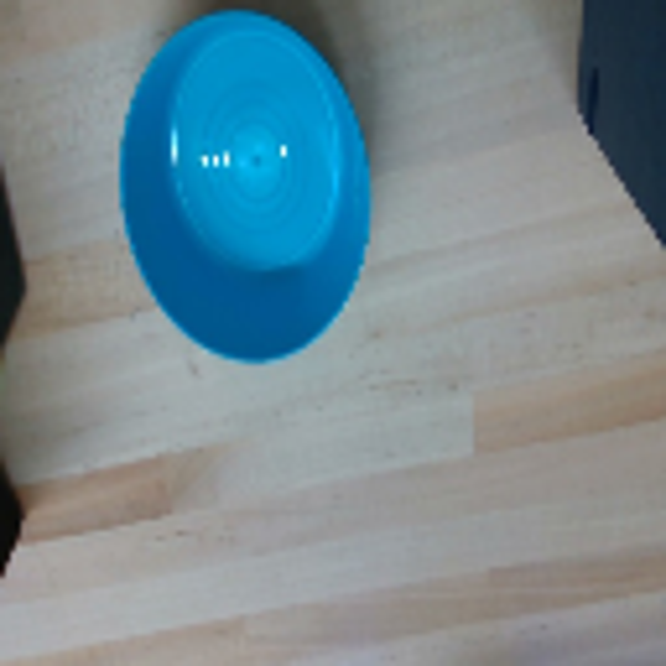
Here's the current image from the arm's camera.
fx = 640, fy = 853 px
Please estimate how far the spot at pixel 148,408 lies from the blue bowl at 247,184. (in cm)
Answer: 12.3 centimeters.
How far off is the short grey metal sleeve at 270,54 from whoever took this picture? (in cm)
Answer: Not found.
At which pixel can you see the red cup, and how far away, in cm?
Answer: Not in frame.
